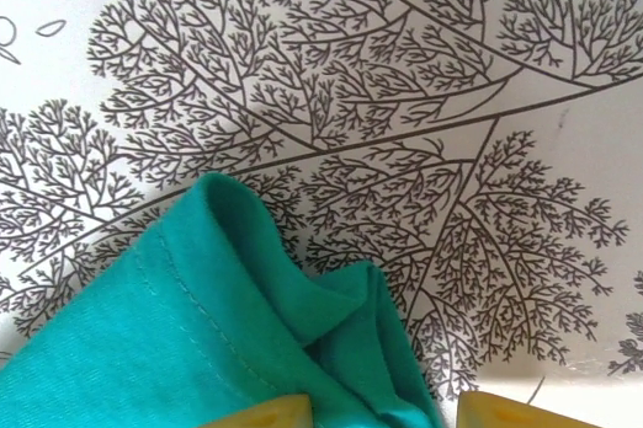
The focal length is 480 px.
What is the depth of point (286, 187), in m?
0.098
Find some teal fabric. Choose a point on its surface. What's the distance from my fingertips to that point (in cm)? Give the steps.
Where the fingertips would meet: pixel (385, 415), depth ≈ 9.3 cm
Teal fabric: pixel (201, 327), depth ≈ 9.4 cm
Forward = object depth - fingertip depth = 9.4 - 9.3 = 0.1 cm
Right of the fingertips ≈ -3.6 cm
Down from the fingertips ≈ -1.7 cm
Total distance = √(forward² + right² + down²) = √(0.1² + (-3.6)² + (-1.7)²) = 4.0 cm
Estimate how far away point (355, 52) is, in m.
0.092
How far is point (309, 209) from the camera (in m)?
0.099
